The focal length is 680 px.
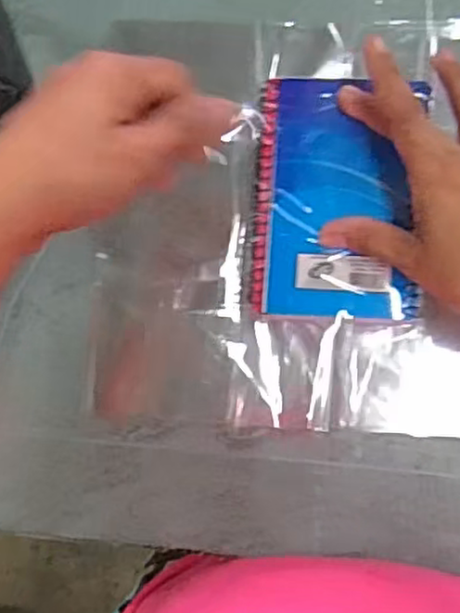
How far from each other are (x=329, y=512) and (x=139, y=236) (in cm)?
21.0

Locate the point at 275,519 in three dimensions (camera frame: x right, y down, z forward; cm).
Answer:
(2.9, 13.3, 41.8)

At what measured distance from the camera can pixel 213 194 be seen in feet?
1.407

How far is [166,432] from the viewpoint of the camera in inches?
16.99

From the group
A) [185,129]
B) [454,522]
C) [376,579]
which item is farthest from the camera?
[454,522]

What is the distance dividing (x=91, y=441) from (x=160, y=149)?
0.223 m

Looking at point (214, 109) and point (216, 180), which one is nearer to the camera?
point (214, 109)

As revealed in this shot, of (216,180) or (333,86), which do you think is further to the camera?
(216,180)

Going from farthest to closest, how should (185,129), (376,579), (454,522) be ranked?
(454,522) → (376,579) → (185,129)

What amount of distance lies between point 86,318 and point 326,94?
0.203 meters

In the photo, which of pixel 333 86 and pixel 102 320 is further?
pixel 102 320

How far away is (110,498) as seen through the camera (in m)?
0.428

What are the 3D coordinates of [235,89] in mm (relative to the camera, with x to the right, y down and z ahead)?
(3, -133, 419)

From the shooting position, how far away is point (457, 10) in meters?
0.431

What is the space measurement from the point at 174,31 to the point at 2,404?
10.35 inches

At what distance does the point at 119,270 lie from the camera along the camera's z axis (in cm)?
43.7

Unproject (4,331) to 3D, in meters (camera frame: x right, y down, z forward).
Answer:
(-0.146, 0.017, 0.442)

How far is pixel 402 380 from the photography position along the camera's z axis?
417 millimetres

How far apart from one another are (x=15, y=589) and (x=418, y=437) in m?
1.135

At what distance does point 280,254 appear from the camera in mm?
370

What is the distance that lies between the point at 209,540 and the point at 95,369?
0.426 feet

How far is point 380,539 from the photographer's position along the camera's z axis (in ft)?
1.348

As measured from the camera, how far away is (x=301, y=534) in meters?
0.416
